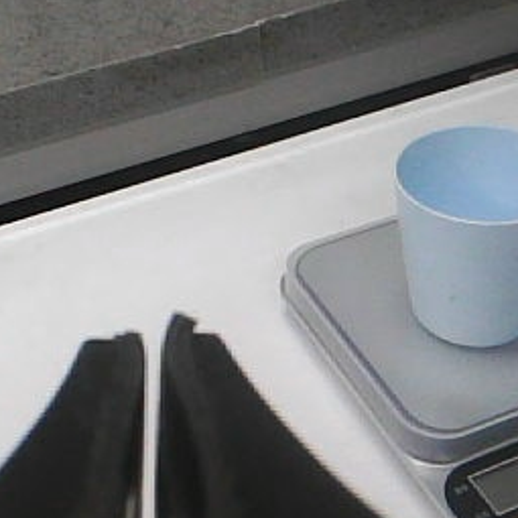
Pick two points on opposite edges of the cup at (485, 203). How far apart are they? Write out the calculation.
Physical size ~ 10.1 cm
Edge pixels: (485, 126), (485, 346)
Apparent size = 346 - 126 = 220 px
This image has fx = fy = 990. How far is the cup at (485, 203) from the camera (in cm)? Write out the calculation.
Distance = focal length * physical size / apparent size = 990 * 10.1 / 220 = 45.5 cm
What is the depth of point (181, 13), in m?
0.67
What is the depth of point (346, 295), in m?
0.51
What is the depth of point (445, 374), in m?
0.45
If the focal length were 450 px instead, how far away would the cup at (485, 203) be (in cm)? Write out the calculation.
Distance = focal length * physical size / apparent size = 450 * 10.1 / 220 = 20.7 cm
